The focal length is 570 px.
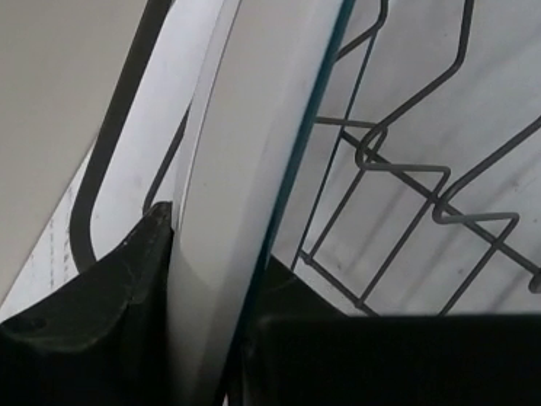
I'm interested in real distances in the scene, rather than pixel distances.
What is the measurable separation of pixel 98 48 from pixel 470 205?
21.4 cm

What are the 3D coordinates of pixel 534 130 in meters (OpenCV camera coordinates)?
(0.103, -0.029, 0.230)

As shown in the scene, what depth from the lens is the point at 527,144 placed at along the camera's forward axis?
0.763 feet

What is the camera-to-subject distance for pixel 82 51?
308 millimetres

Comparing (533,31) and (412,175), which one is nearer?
(533,31)

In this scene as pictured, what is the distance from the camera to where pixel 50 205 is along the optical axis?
16.17 inches

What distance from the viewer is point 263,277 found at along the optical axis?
9.5 cm

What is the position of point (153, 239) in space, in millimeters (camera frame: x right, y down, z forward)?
(-23, 7, 113)

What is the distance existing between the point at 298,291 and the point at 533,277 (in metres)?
0.18

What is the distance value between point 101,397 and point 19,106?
0.29 metres

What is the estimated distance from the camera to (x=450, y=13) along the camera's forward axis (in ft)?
0.78

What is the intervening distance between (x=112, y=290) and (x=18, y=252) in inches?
15.29

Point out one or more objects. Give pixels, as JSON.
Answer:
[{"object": "white dark-edged plate", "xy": [288, 89]}]

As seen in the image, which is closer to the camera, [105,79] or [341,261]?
[341,261]

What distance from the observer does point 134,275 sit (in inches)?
3.75

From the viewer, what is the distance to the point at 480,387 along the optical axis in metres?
0.03

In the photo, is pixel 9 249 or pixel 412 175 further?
pixel 9 249

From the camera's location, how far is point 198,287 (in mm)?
92
